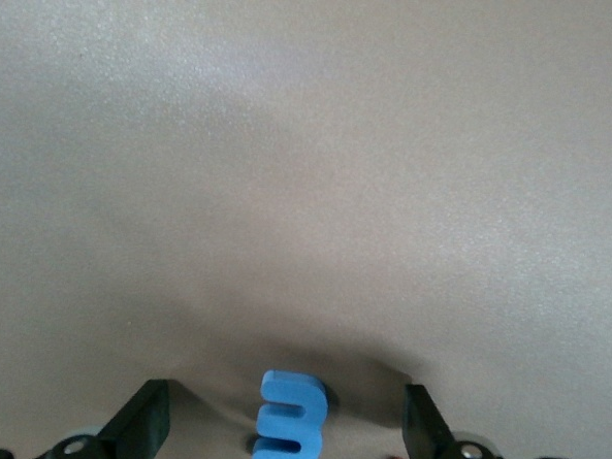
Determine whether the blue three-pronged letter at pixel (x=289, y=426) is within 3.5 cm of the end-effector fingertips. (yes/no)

Yes.

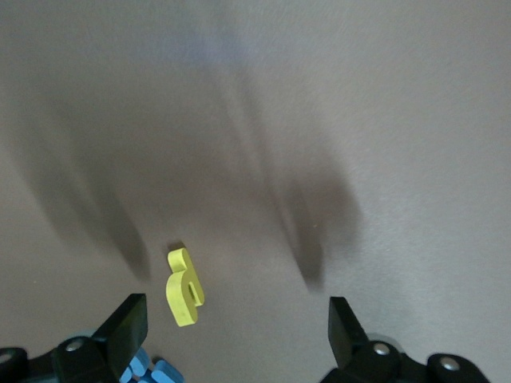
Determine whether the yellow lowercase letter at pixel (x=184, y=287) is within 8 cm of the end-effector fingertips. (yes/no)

Yes.

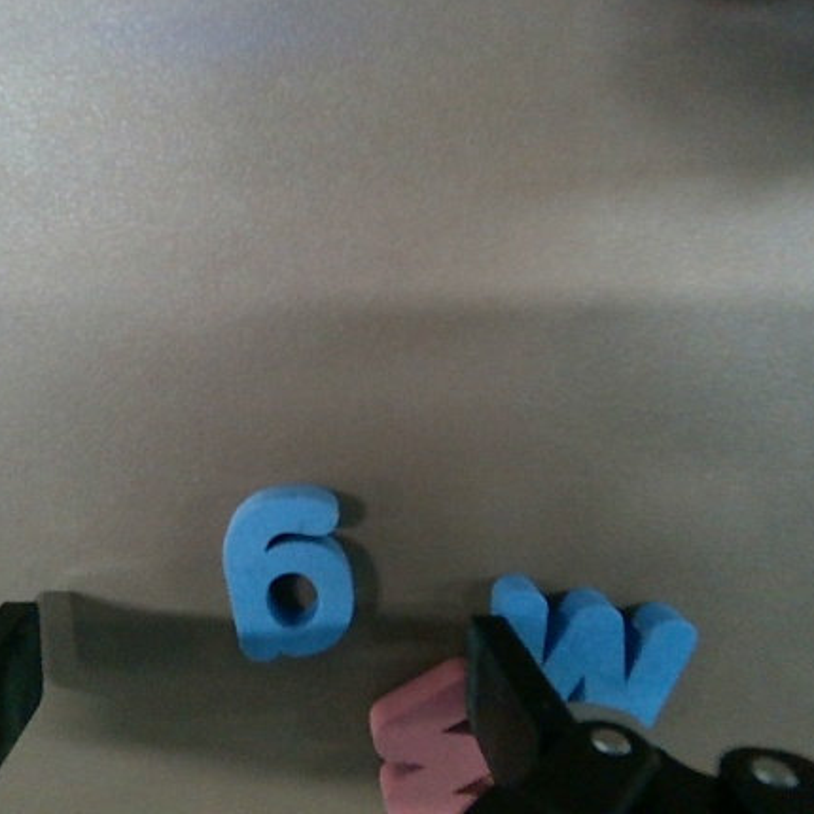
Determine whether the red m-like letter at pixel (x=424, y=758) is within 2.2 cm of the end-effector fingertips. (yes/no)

No.

